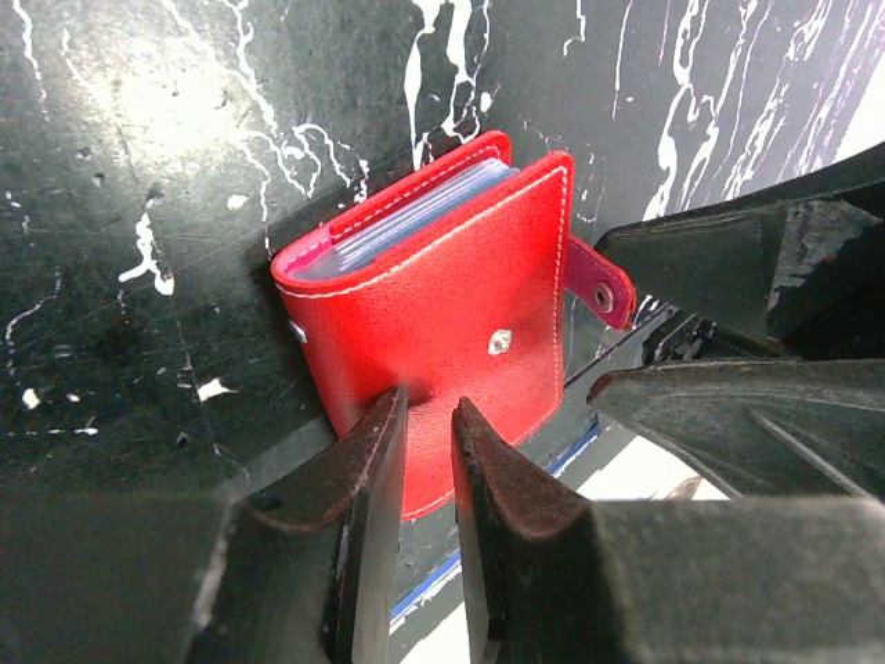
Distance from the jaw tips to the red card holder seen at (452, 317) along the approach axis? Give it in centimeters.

1 centimeter.

